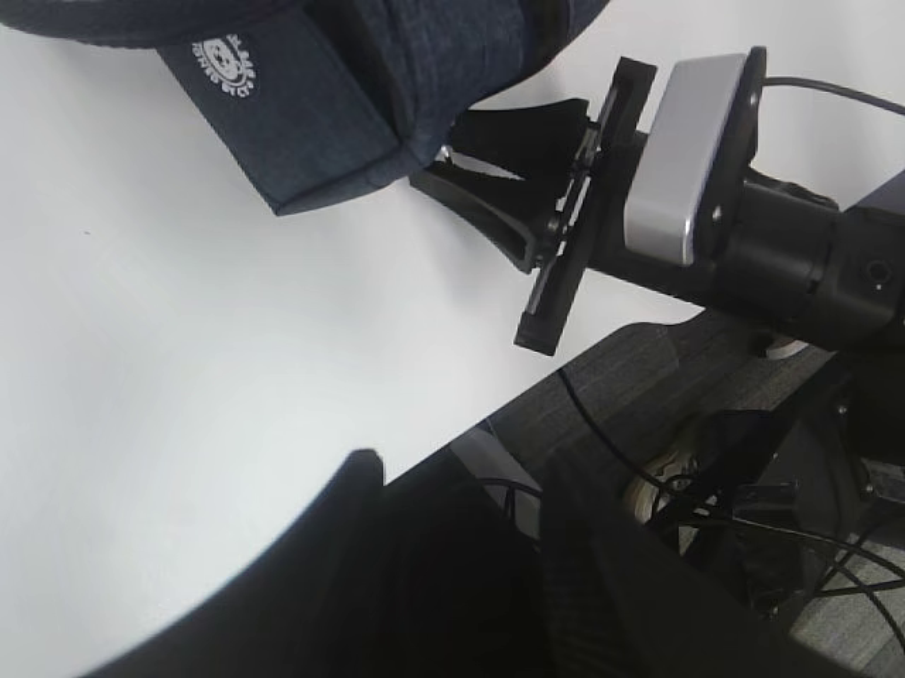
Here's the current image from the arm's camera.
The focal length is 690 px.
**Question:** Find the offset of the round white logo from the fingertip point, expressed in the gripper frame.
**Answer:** Roughly 93mm left, 68mm up and 188mm forward.

